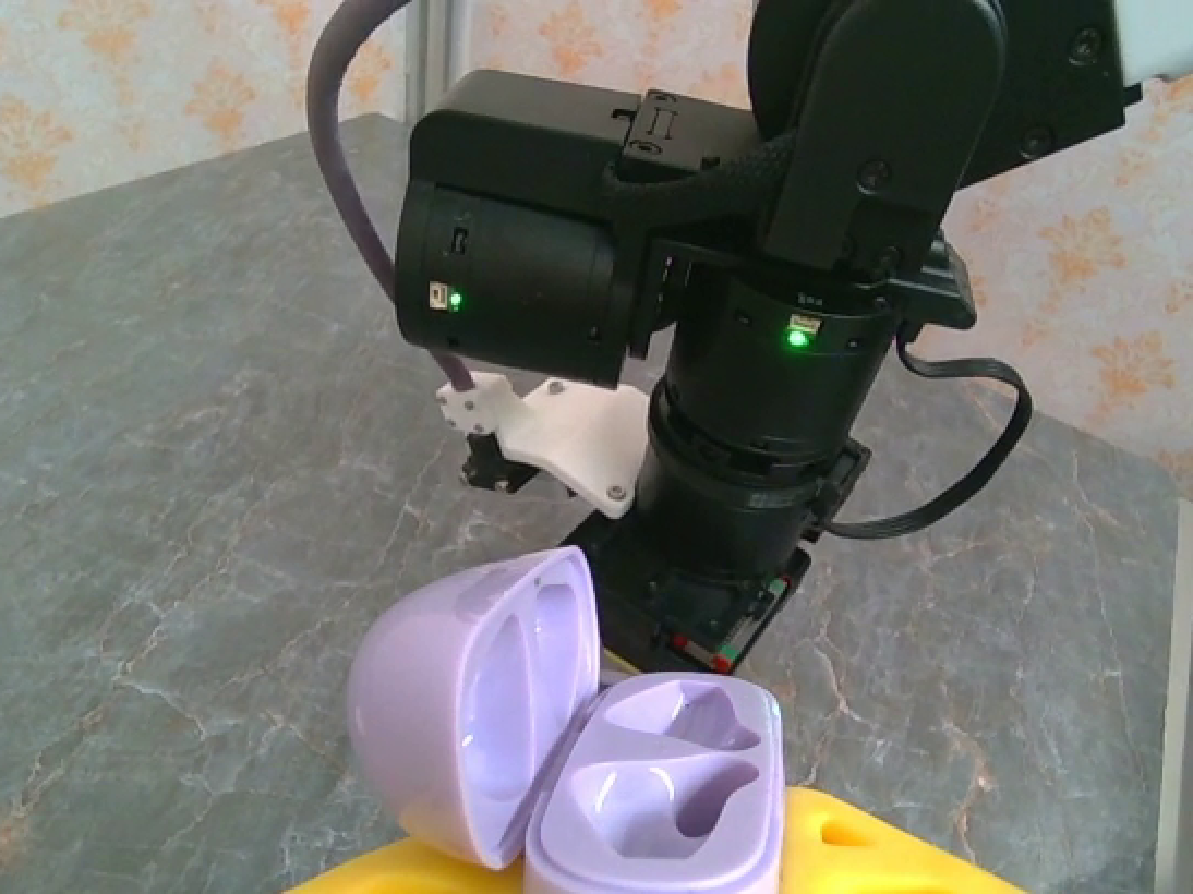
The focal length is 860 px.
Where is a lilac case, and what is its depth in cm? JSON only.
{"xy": [640, 790], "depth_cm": 7.6}
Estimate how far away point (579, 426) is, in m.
0.301
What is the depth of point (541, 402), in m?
0.317
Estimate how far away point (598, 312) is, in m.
0.210
